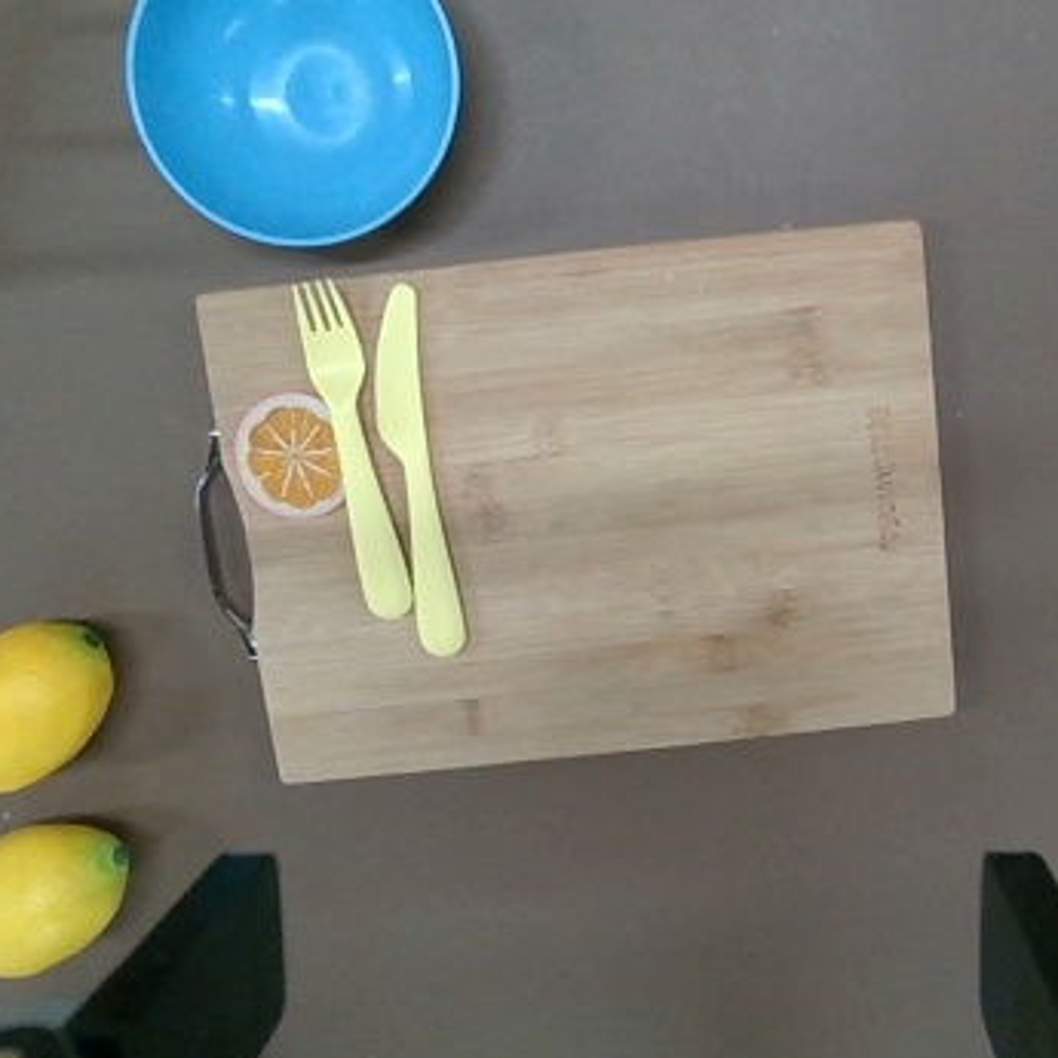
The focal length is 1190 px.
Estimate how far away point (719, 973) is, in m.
0.605
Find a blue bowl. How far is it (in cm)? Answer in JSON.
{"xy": [292, 72], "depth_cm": 51.8}
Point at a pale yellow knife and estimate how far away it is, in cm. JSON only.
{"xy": [397, 369], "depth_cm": 53.7}
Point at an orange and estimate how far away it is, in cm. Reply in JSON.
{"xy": [286, 449], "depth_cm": 54.0}
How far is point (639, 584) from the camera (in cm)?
55.9
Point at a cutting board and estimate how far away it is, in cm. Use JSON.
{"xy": [682, 430], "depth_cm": 54.8}
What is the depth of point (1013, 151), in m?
0.546
